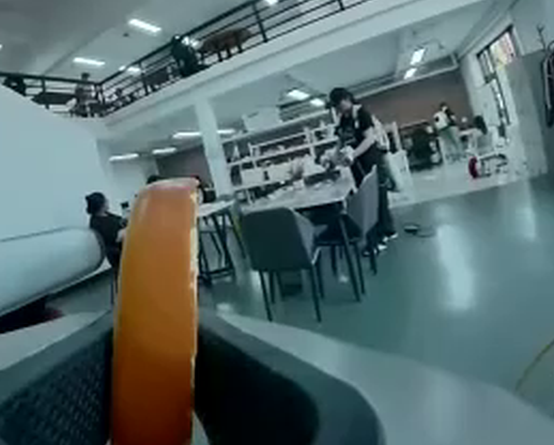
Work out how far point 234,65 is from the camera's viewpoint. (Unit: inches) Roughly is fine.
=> 179 in
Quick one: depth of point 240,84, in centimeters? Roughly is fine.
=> 469 cm
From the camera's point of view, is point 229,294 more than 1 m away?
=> yes
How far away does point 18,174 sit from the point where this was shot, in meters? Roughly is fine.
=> 2.69 m
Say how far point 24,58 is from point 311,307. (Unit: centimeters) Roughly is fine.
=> 858 cm
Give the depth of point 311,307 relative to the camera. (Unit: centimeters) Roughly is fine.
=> 240 cm
